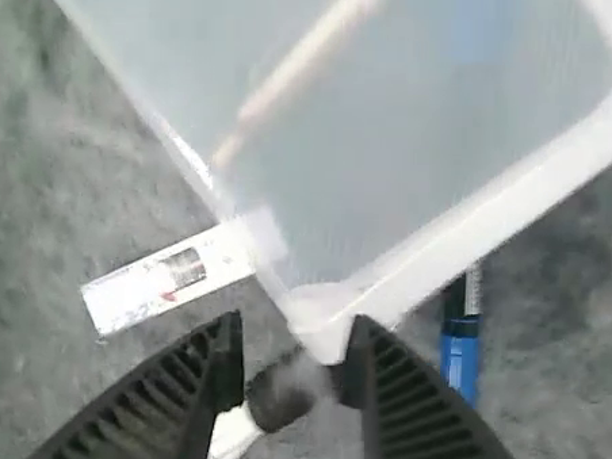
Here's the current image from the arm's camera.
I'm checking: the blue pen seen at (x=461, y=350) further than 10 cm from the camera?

Yes.

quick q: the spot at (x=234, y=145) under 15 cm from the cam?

No.

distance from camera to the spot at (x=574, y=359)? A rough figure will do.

Roughly 18 cm.

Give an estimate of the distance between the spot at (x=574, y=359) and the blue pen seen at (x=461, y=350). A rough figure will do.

Roughly 3 cm.

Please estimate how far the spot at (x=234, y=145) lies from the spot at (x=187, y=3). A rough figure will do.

Roughly 5 cm.

